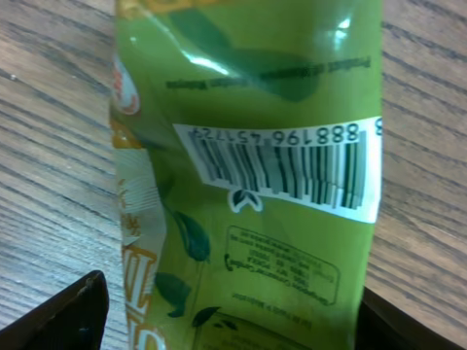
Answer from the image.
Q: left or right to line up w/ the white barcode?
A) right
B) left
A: A
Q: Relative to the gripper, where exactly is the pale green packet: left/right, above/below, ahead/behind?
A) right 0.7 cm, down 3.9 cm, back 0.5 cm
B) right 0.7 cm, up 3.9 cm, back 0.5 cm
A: B
